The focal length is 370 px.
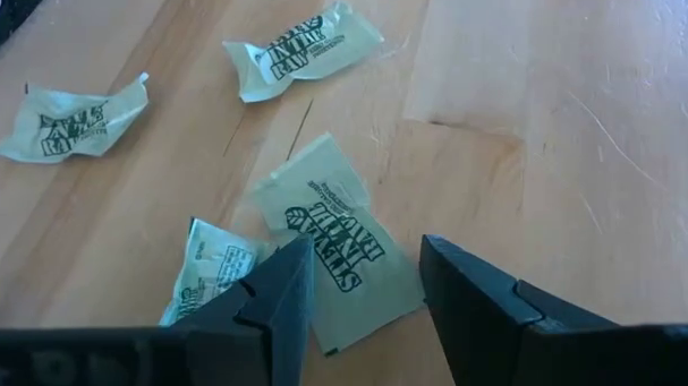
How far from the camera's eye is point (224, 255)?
0.353ft

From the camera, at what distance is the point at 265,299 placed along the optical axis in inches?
2.69

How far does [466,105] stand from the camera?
134 mm

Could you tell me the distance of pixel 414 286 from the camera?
0.351ft

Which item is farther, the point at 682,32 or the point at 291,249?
the point at 682,32

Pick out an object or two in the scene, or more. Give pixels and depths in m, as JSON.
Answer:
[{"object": "flat packet", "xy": [320, 211], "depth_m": 0.114}]

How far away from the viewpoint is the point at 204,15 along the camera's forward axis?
0.545ft

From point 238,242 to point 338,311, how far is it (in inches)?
1.40

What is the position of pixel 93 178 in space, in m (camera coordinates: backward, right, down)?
(-0.131, -0.090, -0.005)

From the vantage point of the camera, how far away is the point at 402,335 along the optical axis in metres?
0.102

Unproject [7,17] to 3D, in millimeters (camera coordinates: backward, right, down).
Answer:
(-166, -153, -80)

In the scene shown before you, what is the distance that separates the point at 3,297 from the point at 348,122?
0.408 ft

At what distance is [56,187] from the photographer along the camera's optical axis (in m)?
0.131

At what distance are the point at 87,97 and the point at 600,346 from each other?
17.2 centimetres

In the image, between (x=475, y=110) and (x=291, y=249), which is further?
(x=475, y=110)

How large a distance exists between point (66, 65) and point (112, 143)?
0.060 m

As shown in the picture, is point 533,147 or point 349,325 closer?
point 349,325

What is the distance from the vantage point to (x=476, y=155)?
0.125m
